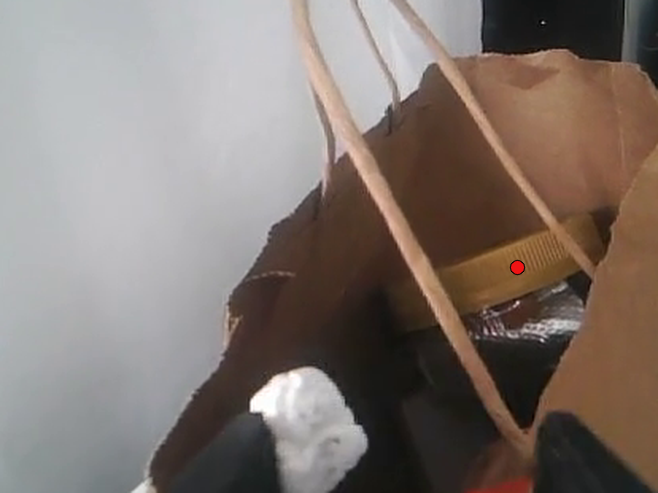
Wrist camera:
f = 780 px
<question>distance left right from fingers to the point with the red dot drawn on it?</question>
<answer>Right: 44 millimetres</answer>
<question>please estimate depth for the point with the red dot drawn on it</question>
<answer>292 millimetres</answer>
